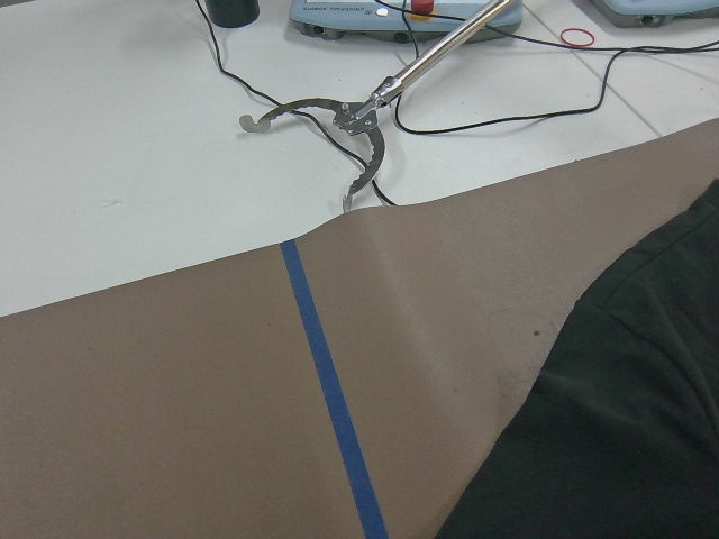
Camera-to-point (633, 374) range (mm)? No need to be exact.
273
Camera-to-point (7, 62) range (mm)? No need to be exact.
692
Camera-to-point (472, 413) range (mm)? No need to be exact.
272
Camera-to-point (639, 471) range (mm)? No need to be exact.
245
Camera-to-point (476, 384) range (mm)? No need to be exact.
282
